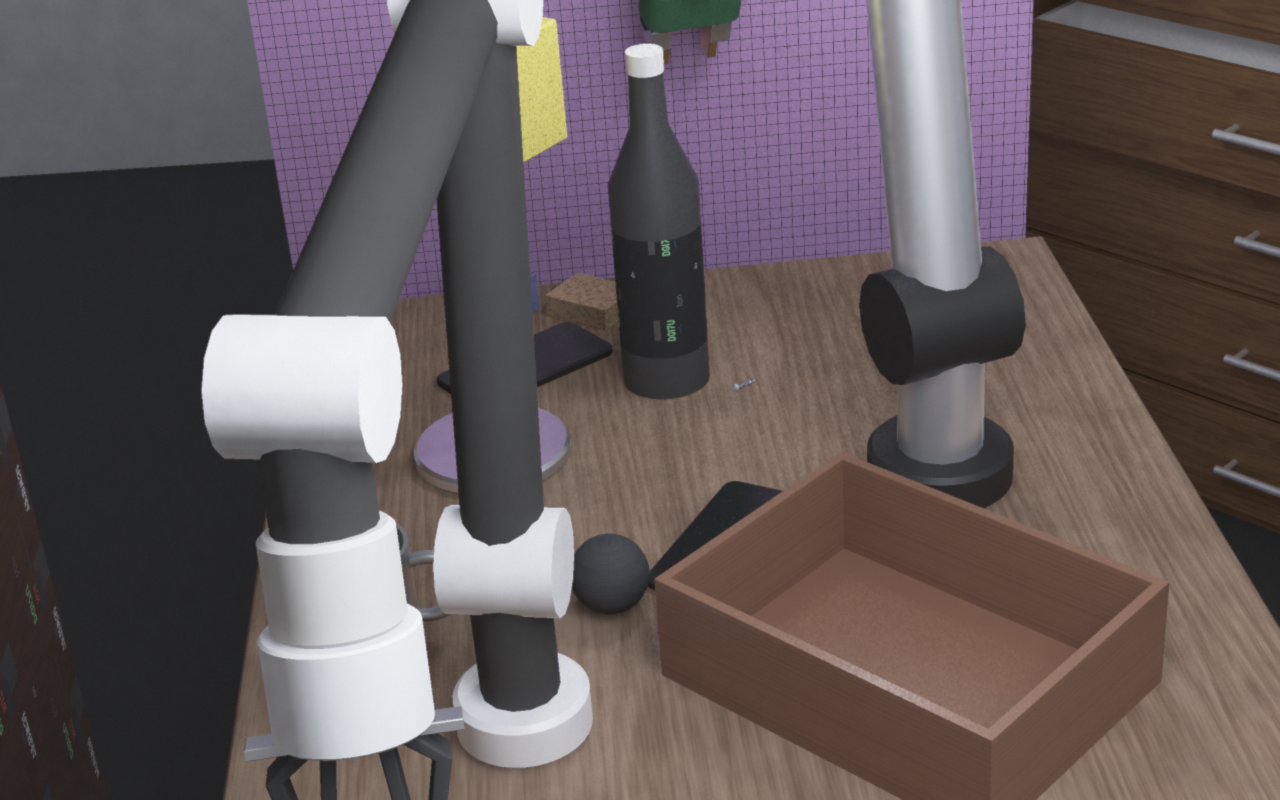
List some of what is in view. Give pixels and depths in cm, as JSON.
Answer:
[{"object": "box", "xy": [584, 301], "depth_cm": 183.8}, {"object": "bottle", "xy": [657, 244], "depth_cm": 164.2}]

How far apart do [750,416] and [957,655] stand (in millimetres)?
367

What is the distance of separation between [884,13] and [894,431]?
13.58 inches

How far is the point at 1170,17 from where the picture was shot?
2.402 metres

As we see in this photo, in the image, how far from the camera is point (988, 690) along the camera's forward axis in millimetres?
1341

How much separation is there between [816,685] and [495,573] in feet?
0.712

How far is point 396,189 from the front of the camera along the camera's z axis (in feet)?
3.317

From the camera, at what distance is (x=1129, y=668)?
1.296 metres

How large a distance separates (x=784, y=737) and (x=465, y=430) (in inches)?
11.87

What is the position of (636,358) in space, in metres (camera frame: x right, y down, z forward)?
(-0.003, -0.035, 1.705)

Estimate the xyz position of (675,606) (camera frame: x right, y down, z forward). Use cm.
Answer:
(2.4, 13.9, 134.0)

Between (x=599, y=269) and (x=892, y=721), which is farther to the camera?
(x=599, y=269)

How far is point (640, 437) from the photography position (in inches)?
65.47

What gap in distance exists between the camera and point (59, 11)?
377.4 cm

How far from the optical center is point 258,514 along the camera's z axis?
9.195 ft

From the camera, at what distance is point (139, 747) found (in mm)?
2373

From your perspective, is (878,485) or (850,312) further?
(850,312)

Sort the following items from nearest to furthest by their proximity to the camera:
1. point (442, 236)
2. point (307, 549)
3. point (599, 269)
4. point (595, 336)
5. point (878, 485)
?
point (307, 549) → point (442, 236) → point (878, 485) → point (595, 336) → point (599, 269)
